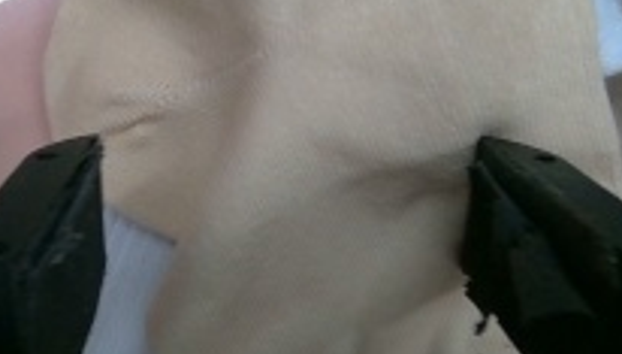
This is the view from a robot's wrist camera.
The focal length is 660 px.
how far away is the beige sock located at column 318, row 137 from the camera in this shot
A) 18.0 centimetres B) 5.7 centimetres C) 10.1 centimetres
C
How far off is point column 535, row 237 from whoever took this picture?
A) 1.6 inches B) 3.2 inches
B
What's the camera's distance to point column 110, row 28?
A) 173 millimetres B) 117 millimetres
B
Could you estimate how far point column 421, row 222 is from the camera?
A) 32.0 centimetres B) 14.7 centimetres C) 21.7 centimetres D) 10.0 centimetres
D
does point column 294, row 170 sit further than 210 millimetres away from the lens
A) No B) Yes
A
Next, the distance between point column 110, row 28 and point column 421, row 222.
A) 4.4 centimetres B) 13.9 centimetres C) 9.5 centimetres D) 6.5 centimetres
D
